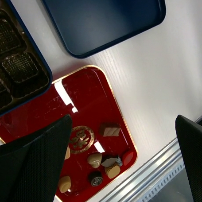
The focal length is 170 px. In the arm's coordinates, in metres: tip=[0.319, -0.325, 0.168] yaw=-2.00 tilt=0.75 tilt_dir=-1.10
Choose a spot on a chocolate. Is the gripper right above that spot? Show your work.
Chocolate: at (94, 160)
Where the gripper would land: (76, 83)
Gap right in the image ≈ 0.021 m
Gap up in the image ≈ -0.149 m
Image right, in the arm's axes = (cos(yaw), sin(yaw)) = (cos(-2.00), sin(-2.00)) = (-0.416, -0.909)
Image up, in the arm's axes = (-sin(yaw), cos(yaw)) = (0.909, -0.416)
Move = gap right × image right + gap up × image up = 0.021 × (-0.416, -0.909) + (-0.149) × (0.909, -0.416) = (-0.144, 0.043) m
New position = tip + move = (0.319, -0.325) + (-0.144, 0.043) = (0.175, -0.282) m
Distance to move = √((-0.144)² + 0.043²) = 0.150 m
Lined up (within 0.02 m)? 0.150 ≥ 0.02, so no
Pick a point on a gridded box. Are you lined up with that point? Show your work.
Gridded box: at (7, 65)
Where the gripper would land: (76, 83)
Gap right in the image ≈ -0.085 m
Gap up in the image ≈ 0.034 m
Image right, in the arm's axes = (cos(yaw), sin(yaw)) = (cos(-2.00), sin(-2.00)) = (-0.416, -0.909)
Image up, in the arm's axes = (-sin(yaw), cos(yaw)) = (0.909, -0.416)
Move = gap right × image right + gap up × image up = -0.085 × (-0.416, -0.909) + 0.034 × (0.909, -0.416) = (0.066, 0.063) m
New position = tip + move = (0.319, -0.325) + (0.066, 0.063) = (0.385, -0.262) m
Distance to move = √(0.066² + 0.063²) = 0.091 m
Lined up (within 0.02 m)? 0.091 ≥ 0.02, so no
